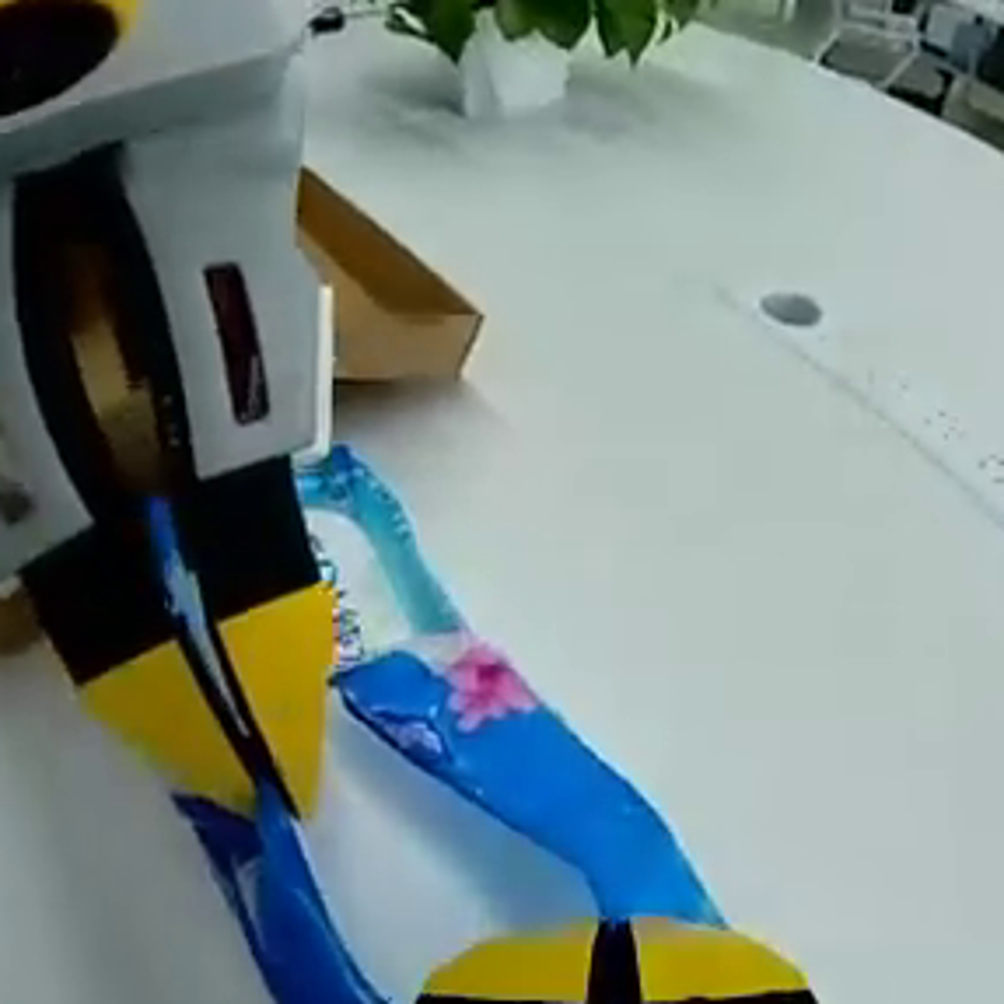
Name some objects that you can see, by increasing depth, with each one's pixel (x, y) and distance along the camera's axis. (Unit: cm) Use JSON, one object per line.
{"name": "brown cardboard box", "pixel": [397, 320], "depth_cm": 31.5}
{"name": "gray office chair", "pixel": [876, 47], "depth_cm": 202.1}

